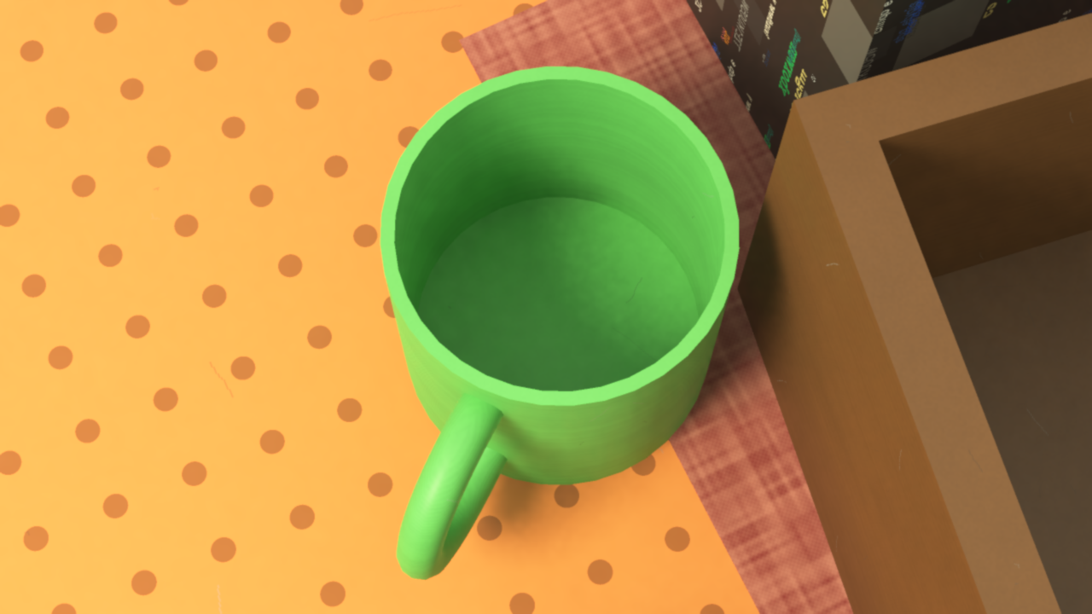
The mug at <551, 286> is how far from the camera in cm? 50.0
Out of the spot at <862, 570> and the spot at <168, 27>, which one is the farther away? spot at <168, 27>
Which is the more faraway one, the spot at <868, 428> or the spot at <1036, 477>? spot at <1036, 477>
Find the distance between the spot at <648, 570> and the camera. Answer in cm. 48.4
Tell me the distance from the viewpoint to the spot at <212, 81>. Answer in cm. 52.1
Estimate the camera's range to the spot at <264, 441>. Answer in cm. 49.3
